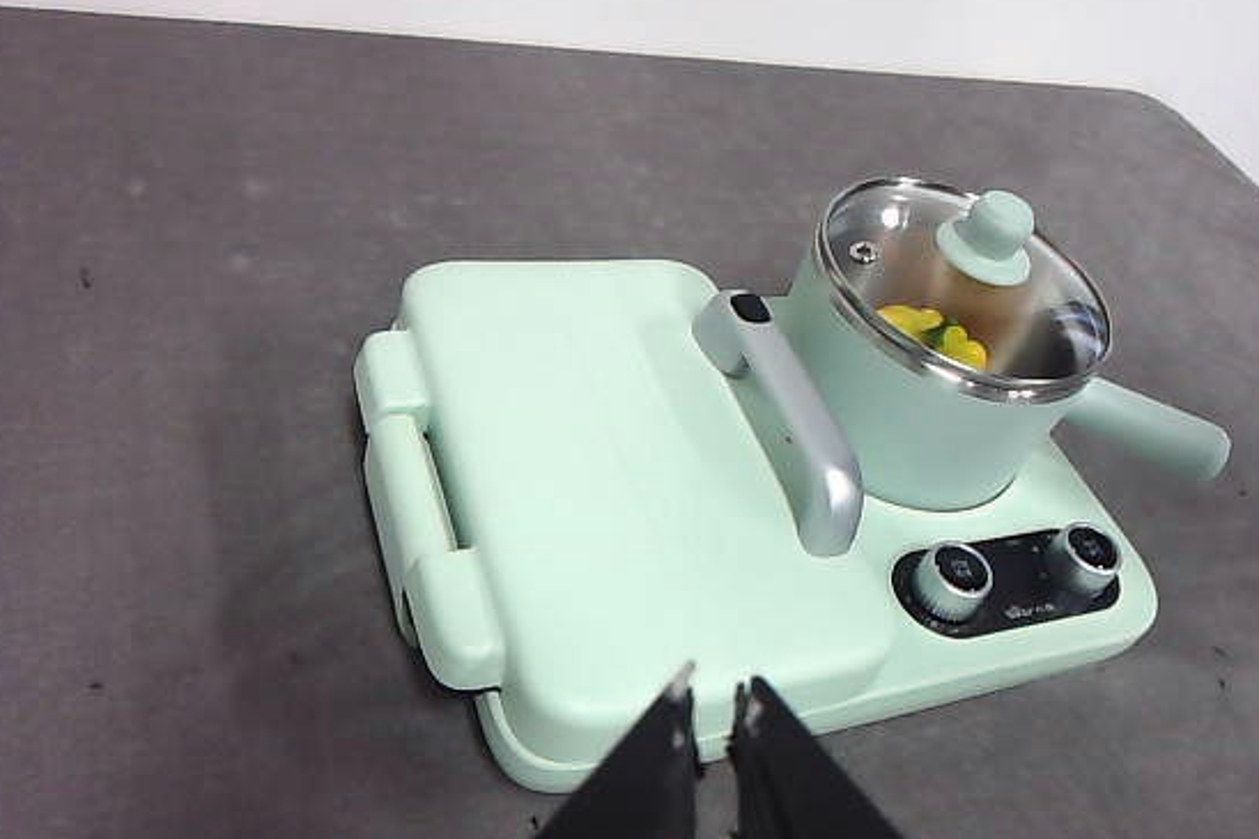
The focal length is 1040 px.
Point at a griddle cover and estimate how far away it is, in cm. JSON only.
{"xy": [589, 451], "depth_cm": 44.4}
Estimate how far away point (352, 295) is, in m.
0.592
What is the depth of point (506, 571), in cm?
39.6
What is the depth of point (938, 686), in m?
0.462
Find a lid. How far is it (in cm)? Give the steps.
Location: (966, 286)
Edges: (820, 221), (1108, 343)
Apparent size = √((1108 − 820)² + (343 − 221)²) = 313 px
Physical size ≈ 15.2 cm
Depth = focal length × physical size / apparent size = 1040 × 15.2 / 313 = 50.5 cm
